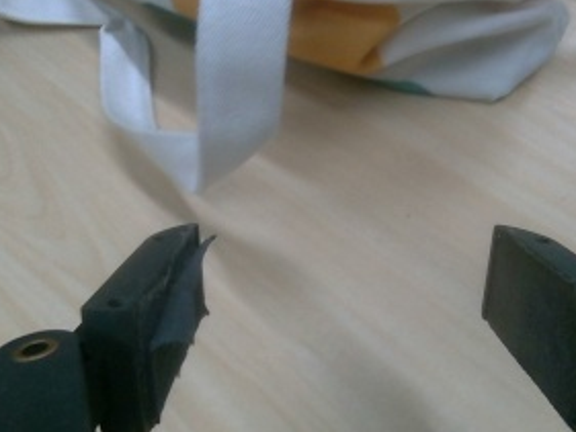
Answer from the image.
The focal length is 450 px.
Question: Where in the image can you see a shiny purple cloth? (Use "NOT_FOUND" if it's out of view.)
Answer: NOT_FOUND

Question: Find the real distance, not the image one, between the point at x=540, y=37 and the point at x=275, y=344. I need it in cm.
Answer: Looks like 17.3 cm.

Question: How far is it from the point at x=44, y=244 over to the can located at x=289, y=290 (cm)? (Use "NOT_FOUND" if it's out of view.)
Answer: NOT_FOUND

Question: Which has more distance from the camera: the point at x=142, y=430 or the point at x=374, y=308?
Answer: The point at x=374, y=308 is the more distant one.

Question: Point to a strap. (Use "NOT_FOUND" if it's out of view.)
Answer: x=232, y=66

